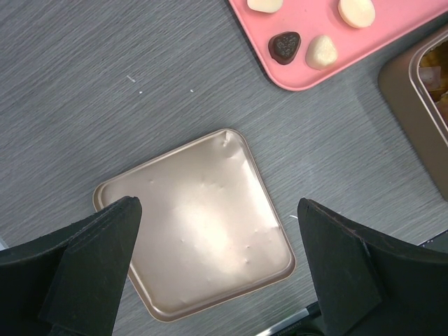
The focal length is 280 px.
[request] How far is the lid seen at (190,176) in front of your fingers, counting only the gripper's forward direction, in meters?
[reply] 0.110 meters
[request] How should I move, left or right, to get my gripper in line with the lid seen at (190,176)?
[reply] left
